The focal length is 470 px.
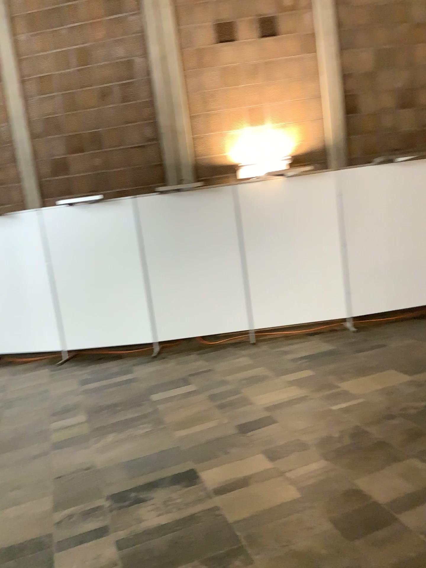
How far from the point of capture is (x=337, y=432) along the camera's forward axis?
10.8ft

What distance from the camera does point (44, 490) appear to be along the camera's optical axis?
310 centimetres

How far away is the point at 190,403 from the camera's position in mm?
4195

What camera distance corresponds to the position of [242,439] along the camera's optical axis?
3.40 metres

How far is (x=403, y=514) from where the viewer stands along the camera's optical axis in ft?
7.89

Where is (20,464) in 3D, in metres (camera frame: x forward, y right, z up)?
(3.50, -1.43, -1.39)

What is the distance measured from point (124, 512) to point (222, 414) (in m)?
1.31

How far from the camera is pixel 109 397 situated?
4.62m

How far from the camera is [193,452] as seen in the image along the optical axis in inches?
130

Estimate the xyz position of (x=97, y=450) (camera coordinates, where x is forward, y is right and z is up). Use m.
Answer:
(3.54, -0.86, -1.30)

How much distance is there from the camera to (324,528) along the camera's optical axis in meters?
2.39

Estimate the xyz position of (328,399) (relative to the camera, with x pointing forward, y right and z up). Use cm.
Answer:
(387, 96, -101)

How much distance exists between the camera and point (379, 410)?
3.56 meters

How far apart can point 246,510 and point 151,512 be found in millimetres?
553
